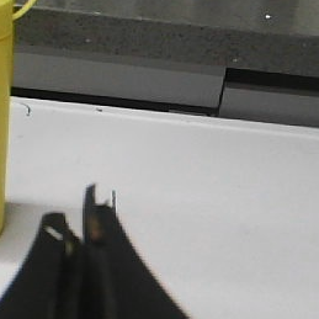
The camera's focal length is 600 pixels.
The spot at (276, 59) farther than the spot at (192, 239) by (mm)? Roughly is fine. around 139 millimetres
What depth would a depth sensor at the camera report for the spot at (284, 79) (mm)? Roughly is fine. around 607 millimetres
Calculate the distance from the spot at (285, 239) to the spot at (316, 58). I need it in mm. Roughly is fine. around 201 millimetres
How far apart, point to point, are the spot at (284, 79) and the spot at (276, 59) (mm)? Roughly is fine. around 36 millimetres
Find the distance between the spot at (16, 307) and the camera. I need it in mm. Roughly is fine. around 80 millimetres
Tell me if the spot at (285, 239) is farther away than the spot at (316, 58). Return a boolean. false
What's the camera depth reading for the spot at (313, 39) (mm)? Roughly is fine. around 570 millimetres
The spot at (192, 239) is how far from the spot at (16, 307) (mm)? Roughly is fine. around 361 millimetres
